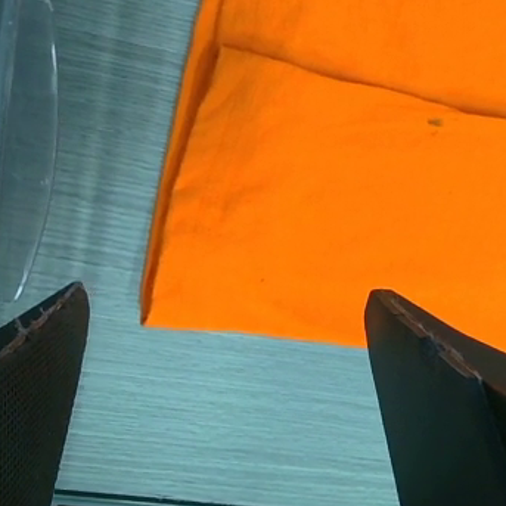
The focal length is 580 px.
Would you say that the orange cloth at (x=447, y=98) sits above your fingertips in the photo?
Yes
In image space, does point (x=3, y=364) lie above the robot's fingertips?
No
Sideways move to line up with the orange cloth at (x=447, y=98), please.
Right 0.100 metres
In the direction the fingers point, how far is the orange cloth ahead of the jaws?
0.137 metres
